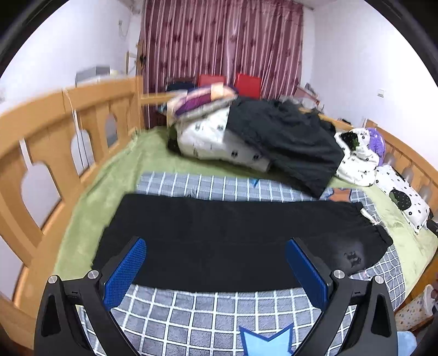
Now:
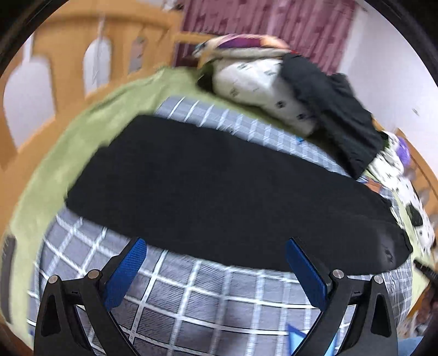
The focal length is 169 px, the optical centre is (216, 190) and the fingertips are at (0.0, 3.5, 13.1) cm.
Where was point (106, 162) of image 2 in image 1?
[111, 239]
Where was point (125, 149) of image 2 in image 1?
[122, 224]
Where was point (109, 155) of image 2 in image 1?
[112, 234]
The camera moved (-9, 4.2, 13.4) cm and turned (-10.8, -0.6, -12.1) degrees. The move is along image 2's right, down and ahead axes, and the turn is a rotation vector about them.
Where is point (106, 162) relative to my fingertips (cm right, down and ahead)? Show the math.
Match in image 1: (111, 239)
Lens distortion: too large to triangulate
Depth ≈ 21.5 cm
Right of the camera ≈ -16.7 cm
Down from the camera ≈ -4.2 cm
From the fingertips = (right, down, depth) - fingertips = (-16.7, -4.2, 21.5) - (0.0, 3.5, 13.1) = (-16.7, -7.7, 8.4) cm
Between the fingers? no
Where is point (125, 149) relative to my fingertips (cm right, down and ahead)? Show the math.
Match in image 1: (122, 224)
Lens distortion: too large to triangulate
Depth ≈ 25.2 cm
Right of the camera ≈ -15.5 cm
Down from the camera ≈ -6.9 cm
From the fingertips = (right, down, depth) - fingertips = (-15.5, -6.9, 25.2) - (0.0, 3.5, 13.1) = (-15.5, -10.4, 12.1) cm
Between the fingers? no
